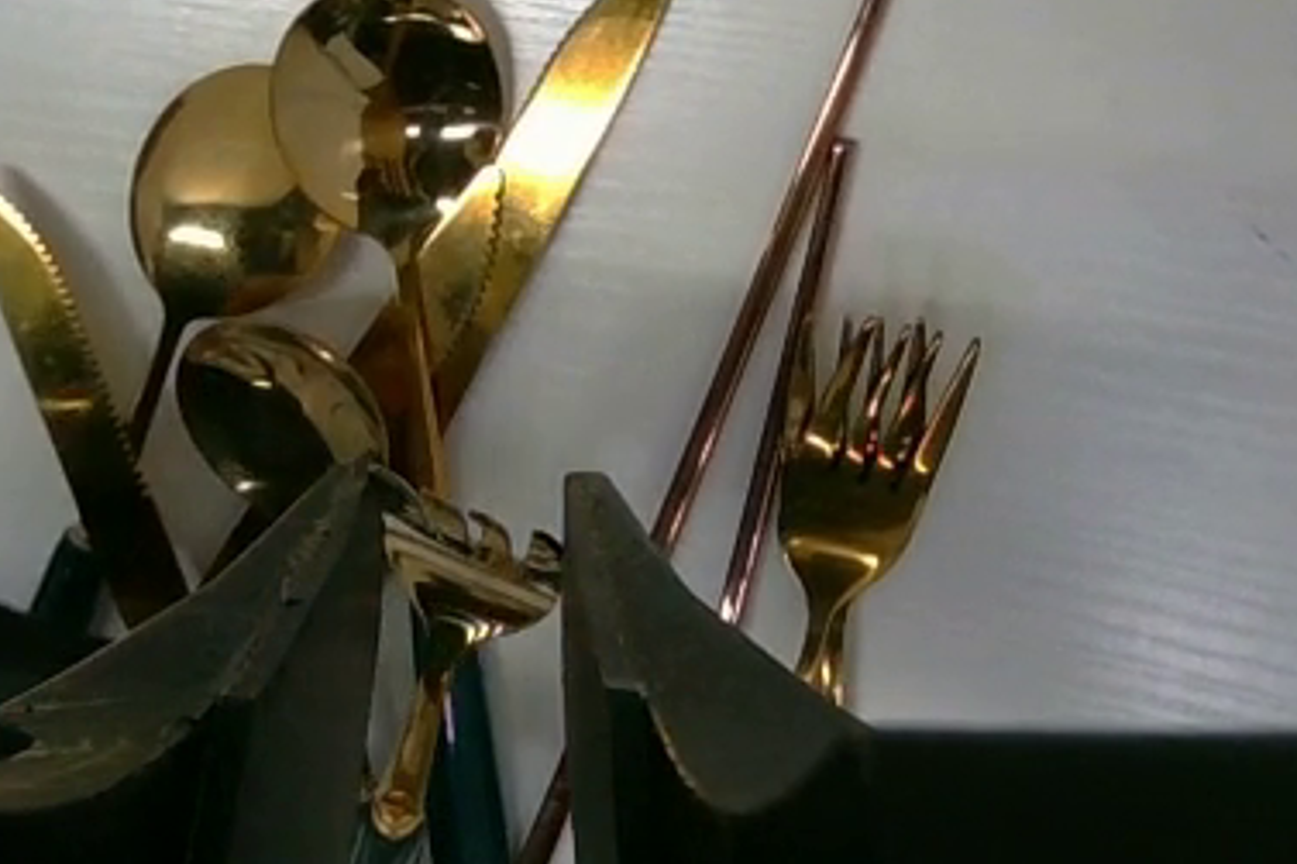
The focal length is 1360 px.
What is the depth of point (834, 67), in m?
0.224
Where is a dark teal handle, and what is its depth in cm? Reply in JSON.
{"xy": [466, 800], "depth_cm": 26.3}
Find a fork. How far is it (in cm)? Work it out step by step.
Position in the image: (861, 438)
Endpoints: (783, 476), (916, 526)
Apparent span = √((916 − 783)² + (526 − 476)²) = 142 px
Physical span ≈ 2.4 cm
Distance from the camera = focal length × physical span ÷ apparent span = 1360 × 2.4 ÷ 142 = 23.0 cm
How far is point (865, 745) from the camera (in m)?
0.035
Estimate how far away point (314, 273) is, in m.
0.252
